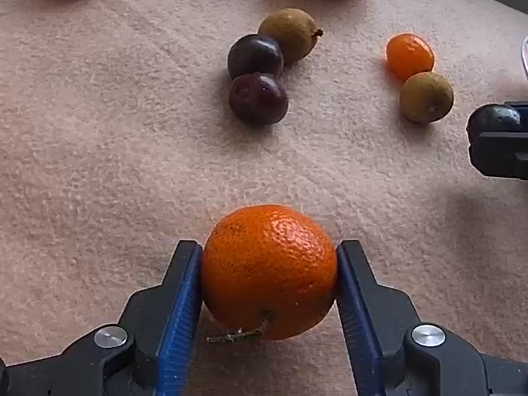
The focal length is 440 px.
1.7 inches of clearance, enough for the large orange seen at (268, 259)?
Yes

